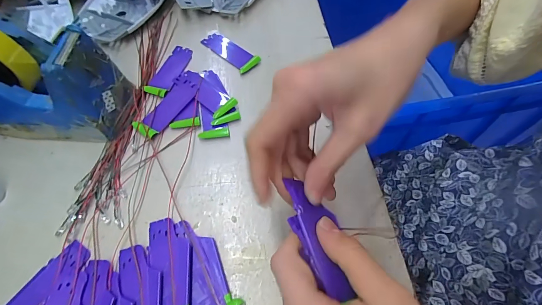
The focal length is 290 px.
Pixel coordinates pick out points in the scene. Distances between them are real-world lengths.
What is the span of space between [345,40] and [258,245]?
0.697 metres

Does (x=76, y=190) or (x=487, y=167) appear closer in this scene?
(x=76, y=190)

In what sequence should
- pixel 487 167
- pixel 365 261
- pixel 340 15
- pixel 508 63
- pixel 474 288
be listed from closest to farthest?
1. pixel 365 261
2. pixel 508 63
3. pixel 474 288
4. pixel 487 167
5. pixel 340 15

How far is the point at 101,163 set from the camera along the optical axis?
0.287 metres

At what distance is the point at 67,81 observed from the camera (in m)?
0.244

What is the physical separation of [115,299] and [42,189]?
0.138m

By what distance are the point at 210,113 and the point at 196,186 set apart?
0.082 metres

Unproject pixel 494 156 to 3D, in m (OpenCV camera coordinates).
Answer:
(0.266, 0.005, 0.351)

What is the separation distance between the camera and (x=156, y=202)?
273 millimetres

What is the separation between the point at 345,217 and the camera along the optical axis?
0.277 metres

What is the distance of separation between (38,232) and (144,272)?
11.0 cm

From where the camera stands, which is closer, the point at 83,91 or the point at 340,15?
the point at 83,91

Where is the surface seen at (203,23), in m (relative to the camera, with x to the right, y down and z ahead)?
(-0.088, -0.169, 0.388)

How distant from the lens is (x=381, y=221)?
26.7 cm

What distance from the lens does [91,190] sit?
0.274m

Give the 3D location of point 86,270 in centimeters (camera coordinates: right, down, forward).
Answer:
(-15.2, 9.7, 24.2)

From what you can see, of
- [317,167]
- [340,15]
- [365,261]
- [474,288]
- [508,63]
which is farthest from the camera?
[340,15]

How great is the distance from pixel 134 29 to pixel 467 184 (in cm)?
43.8

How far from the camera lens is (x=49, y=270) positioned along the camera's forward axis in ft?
0.796

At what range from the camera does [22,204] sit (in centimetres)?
27.5

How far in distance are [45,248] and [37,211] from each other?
4.0cm

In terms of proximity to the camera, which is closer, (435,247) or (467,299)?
(467,299)

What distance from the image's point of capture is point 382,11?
774mm
